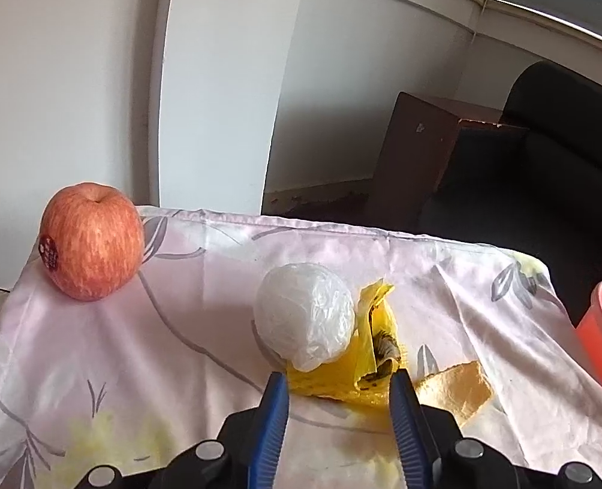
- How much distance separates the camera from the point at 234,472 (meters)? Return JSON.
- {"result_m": 0.071}
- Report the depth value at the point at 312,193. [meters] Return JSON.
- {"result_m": 1.351}
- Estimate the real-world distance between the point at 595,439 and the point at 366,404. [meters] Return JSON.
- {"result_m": 0.199}
